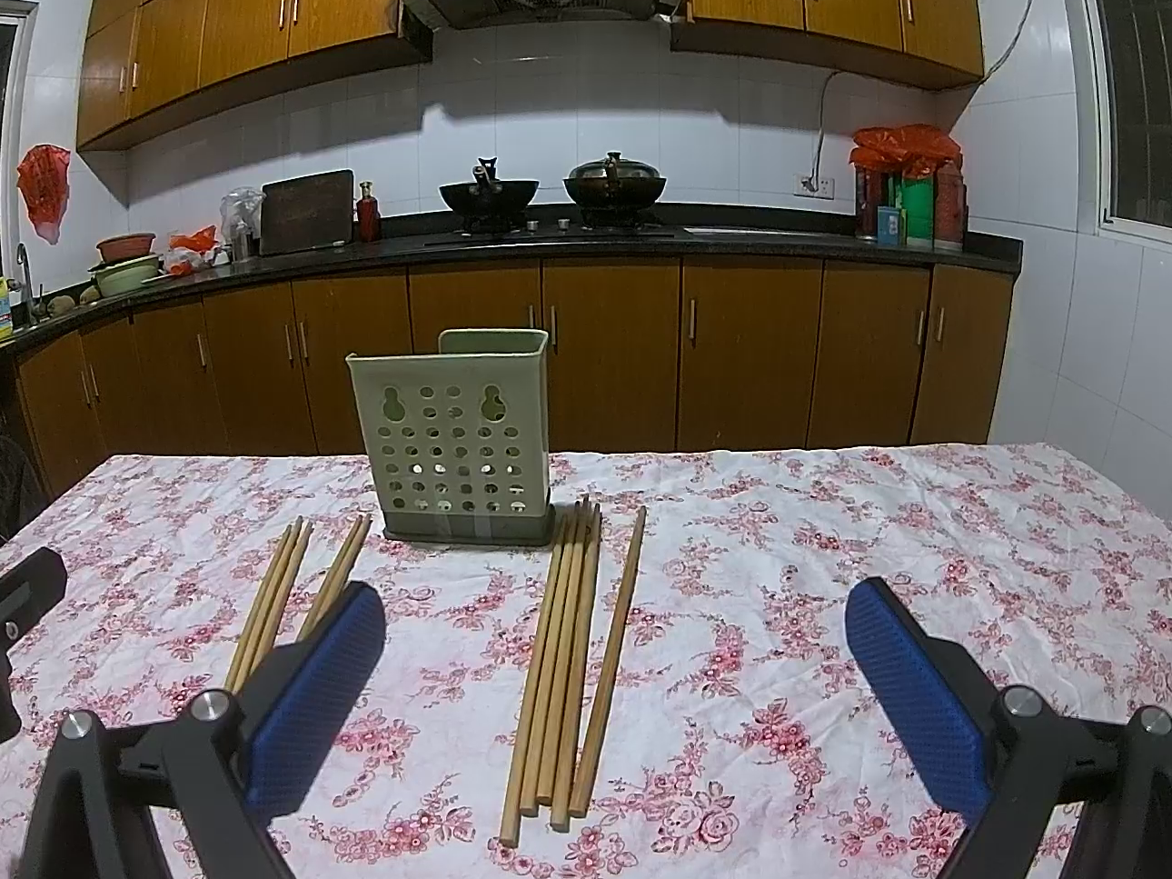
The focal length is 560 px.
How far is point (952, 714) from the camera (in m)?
0.068
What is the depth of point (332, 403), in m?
1.558
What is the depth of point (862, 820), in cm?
18.5
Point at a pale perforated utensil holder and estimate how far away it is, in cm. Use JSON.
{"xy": [451, 424], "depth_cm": 35.9}
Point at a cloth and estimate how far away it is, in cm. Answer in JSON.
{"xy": [759, 838], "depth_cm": 18.5}
